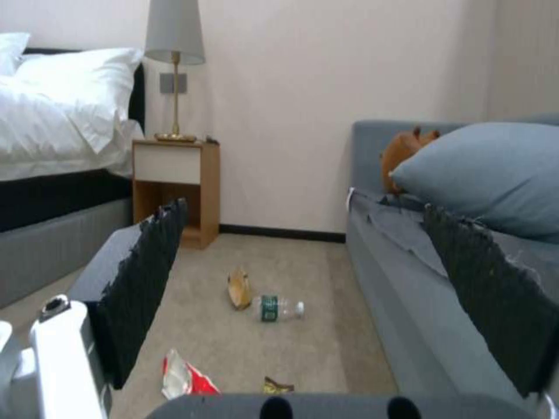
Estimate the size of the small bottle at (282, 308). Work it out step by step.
True size ≈ 18.9 cm
Edges: (253, 308), (303, 308)
Size in pixels = 303 - 253 = 50 px
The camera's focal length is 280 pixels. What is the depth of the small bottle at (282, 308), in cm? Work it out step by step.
Distance from the camera = focal length × true size / size in pixels = 280 × 18.9 / 50 = 105.8 cm
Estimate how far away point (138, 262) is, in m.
0.08
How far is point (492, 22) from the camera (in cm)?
160.6
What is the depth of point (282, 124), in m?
1.79
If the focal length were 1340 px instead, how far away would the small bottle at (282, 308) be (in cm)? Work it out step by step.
Distance from the camera = focal length × true size / size in pixels = 1340 × 18.9 / 50 = 506.5 cm
